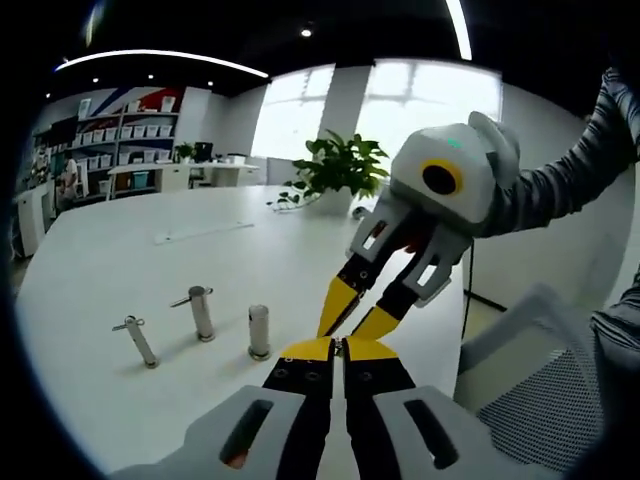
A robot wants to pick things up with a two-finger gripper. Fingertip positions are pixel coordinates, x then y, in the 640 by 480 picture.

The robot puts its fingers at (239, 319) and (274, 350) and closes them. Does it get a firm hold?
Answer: Yes

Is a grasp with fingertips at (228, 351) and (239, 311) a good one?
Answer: No

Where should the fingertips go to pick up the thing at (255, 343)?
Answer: [[241, 330], [276, 335]]

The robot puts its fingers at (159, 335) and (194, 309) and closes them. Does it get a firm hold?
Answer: No

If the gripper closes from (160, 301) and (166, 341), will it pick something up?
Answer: No

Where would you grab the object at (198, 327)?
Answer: [[184, 324], [215, 300]]

